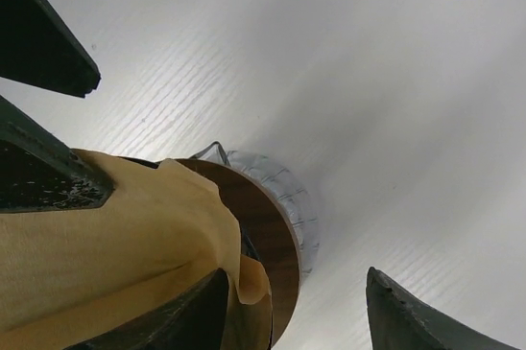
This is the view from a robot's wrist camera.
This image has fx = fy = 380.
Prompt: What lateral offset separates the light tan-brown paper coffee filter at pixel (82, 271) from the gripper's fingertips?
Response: 2.9 inches left.

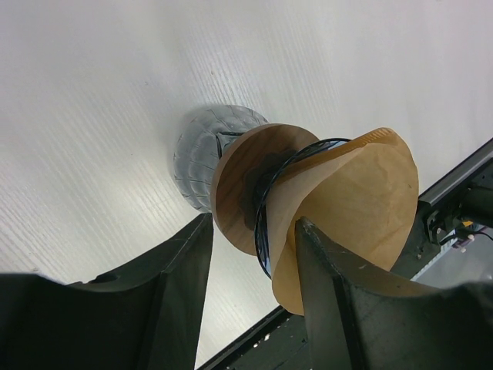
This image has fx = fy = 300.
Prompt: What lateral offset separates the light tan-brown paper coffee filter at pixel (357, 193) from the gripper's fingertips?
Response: 2.5 inches right.

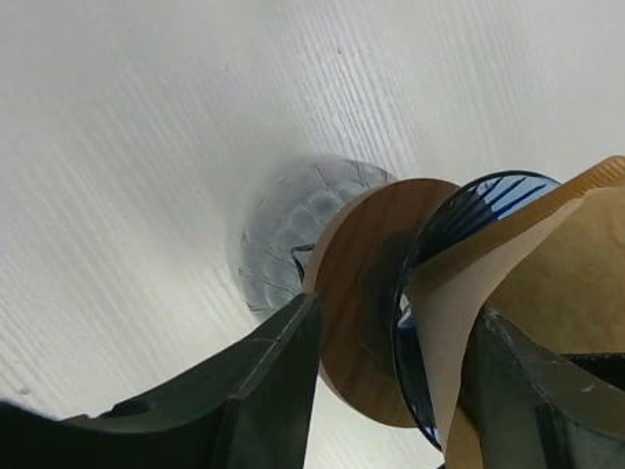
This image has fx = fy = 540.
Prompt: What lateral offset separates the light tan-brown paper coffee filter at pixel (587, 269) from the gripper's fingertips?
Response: 2.4 inches right.

